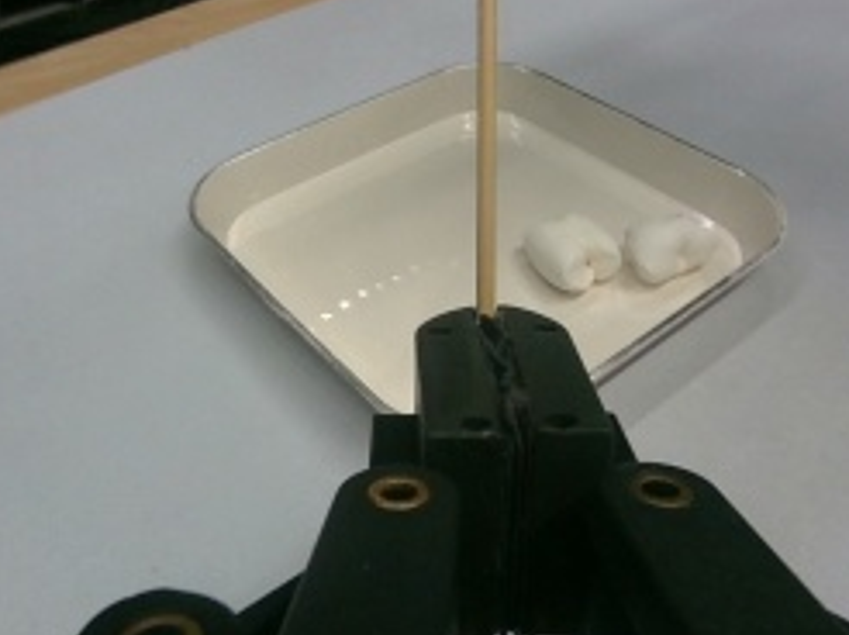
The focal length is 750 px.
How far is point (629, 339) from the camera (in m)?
0.220
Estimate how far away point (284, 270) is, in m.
0.247
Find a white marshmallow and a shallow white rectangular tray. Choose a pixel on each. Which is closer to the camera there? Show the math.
White marshmallow: pixel (574, 253), depth ≈ 23.2 cm
Shallow white rectangular tray: pixel (336, 212), depth ≈ 26.9 cm
Depths: 23.2 < 26.9
Closer: white marshmallow
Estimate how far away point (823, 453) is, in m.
0.192
